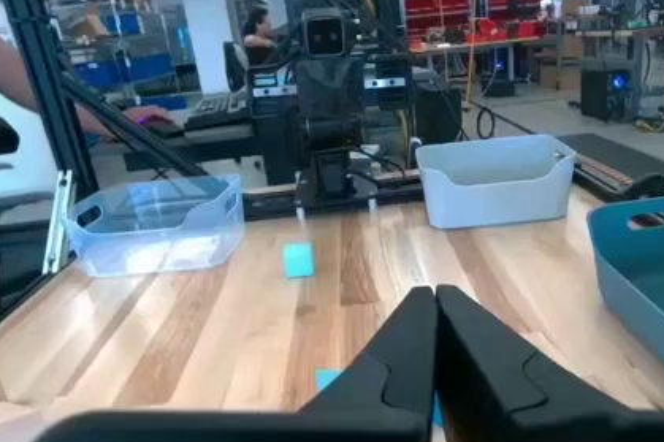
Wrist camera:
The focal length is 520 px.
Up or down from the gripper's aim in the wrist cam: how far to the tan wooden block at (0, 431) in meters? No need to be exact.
Down by 0.21 meters.
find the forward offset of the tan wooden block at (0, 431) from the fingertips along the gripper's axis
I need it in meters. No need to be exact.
Approximately 0.19 meters.
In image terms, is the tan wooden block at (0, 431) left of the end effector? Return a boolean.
True
